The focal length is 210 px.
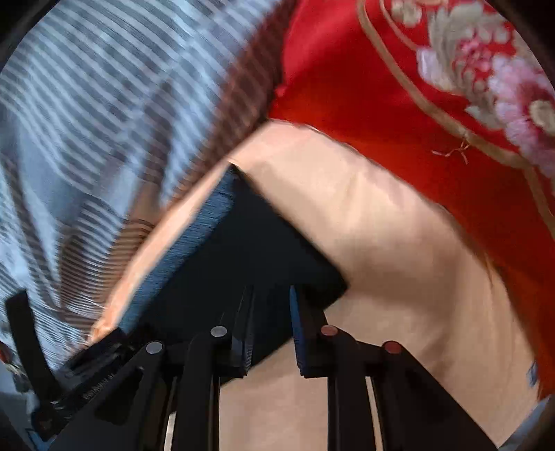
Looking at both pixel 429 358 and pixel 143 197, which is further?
pixel 143 197

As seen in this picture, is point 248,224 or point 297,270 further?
point 248,224

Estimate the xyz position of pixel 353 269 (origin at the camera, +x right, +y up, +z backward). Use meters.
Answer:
(0.060, -0.025, -0.154)

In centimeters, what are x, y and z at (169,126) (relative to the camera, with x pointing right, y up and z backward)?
(-10.9, 11.3, -18.1)

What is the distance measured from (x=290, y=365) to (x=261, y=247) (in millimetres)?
107

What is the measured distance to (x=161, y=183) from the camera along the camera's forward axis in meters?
0.220

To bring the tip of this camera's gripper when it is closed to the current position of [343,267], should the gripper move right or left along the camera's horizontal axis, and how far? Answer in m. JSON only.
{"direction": "right", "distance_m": 0.053}

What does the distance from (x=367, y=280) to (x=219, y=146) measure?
0.203 meters

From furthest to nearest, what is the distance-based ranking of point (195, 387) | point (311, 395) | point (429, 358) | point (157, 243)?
point (157, 243) → point (311, 395) → point (429, 358) → point (195, 387)

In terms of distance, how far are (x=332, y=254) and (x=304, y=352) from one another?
105mm

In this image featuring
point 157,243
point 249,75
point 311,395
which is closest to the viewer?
point 311,395

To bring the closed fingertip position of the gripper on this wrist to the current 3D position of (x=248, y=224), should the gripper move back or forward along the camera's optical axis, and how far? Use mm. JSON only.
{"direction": "forward", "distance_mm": 67}

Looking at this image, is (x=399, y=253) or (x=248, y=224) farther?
(x=248, y=224)

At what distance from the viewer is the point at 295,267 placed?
0.170 m

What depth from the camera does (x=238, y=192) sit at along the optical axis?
208 millimetres

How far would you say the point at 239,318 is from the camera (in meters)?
0.089

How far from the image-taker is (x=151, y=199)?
0.746 feet

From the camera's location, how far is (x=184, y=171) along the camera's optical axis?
22.4 cm

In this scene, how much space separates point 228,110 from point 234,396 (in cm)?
29.9

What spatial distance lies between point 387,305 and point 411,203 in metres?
0.079

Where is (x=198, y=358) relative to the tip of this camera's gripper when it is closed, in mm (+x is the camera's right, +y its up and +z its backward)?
(-28, -7, 66)

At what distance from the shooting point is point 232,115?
19.9 centimetres

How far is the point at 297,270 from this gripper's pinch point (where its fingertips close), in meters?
0.044

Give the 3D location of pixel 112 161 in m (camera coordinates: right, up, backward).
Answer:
(-0.177, 0.081, -0.173)

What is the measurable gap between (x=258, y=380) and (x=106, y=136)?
289 mm

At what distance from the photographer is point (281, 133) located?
218 mm

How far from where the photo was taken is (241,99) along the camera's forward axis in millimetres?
189
